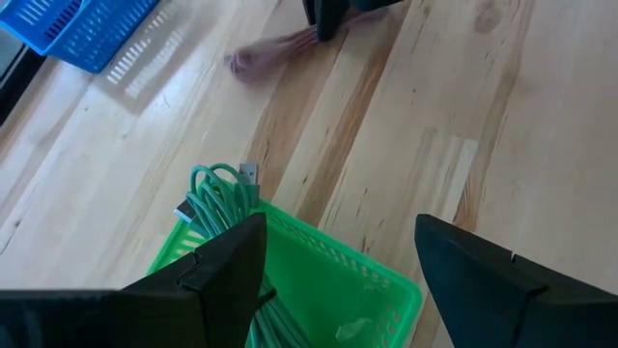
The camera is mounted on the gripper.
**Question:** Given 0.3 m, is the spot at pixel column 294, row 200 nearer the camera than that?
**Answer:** yes

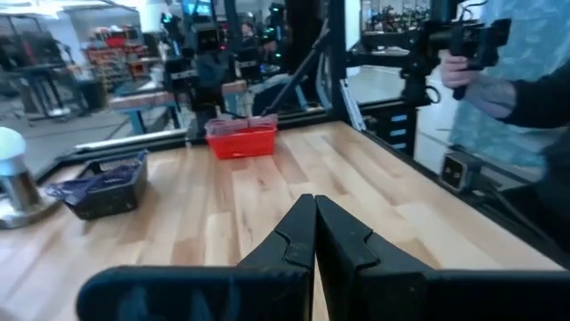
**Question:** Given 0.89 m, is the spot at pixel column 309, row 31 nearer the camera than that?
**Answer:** no

